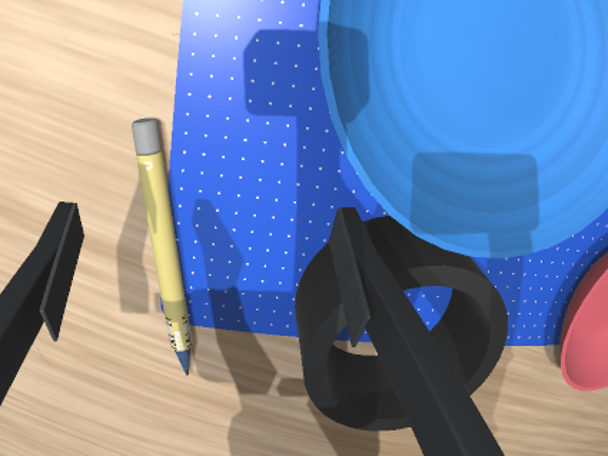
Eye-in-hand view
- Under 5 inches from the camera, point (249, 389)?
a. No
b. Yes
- a.
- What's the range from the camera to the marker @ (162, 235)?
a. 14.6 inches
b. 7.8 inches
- b.
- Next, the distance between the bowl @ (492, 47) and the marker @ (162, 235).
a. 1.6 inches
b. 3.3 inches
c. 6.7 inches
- c.
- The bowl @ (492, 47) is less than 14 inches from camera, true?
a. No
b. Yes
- b.
